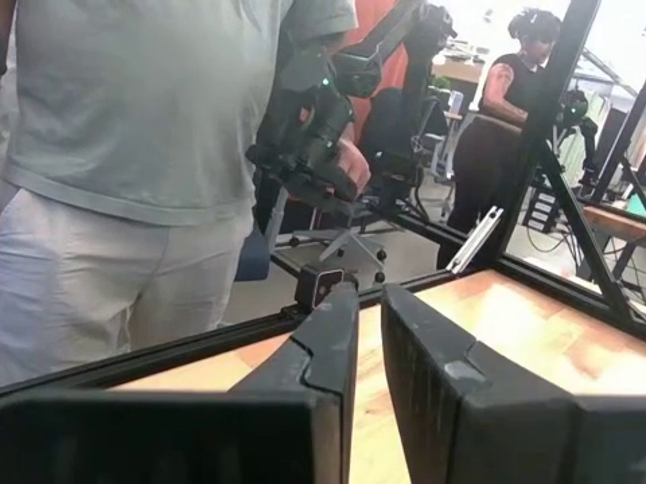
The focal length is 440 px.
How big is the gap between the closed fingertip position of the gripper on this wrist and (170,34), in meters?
0.409

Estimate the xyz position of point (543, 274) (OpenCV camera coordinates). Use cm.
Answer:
(40.3, 6.1, 79.6)

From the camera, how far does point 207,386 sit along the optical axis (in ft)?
1.231

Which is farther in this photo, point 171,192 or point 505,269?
point 505,269

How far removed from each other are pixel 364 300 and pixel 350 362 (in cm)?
49.1

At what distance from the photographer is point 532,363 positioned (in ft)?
1.681

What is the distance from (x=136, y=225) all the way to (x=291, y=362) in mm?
481

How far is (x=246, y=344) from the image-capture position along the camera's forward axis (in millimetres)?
445

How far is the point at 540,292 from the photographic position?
0.765 meters

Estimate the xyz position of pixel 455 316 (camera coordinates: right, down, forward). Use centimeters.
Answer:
(17.9, 10.1, 59.1)

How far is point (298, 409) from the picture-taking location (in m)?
0.035

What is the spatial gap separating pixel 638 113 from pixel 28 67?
7.601 ft

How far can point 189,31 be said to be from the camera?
0.426 m

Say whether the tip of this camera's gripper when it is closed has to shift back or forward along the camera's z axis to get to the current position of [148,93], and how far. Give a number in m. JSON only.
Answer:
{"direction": "forward", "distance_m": 0.320}

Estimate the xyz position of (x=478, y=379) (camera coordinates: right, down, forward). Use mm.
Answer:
(22, 20, 63)

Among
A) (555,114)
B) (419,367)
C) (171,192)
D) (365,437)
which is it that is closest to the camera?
(419,367)

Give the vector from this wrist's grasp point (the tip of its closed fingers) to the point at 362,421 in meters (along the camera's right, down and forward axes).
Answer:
(0.023, 0.133, 0.259)

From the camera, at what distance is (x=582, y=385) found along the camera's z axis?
0.491 m

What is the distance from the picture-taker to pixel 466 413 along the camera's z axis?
0.060 m

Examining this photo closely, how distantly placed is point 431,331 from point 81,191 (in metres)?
0.463

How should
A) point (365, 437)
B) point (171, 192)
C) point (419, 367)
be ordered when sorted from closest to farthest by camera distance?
point (419, 367) < point (365, 437) < point (171, 192)

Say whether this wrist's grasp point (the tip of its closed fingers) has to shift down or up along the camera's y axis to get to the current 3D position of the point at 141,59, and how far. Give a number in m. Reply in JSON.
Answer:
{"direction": "up", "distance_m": 0.192}

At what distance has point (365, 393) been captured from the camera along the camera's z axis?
0.400 meters

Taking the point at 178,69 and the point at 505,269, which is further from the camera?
the point at 505,269

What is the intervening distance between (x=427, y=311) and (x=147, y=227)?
476mm

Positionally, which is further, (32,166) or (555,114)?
(555,114)

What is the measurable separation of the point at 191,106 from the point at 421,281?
1.370ft
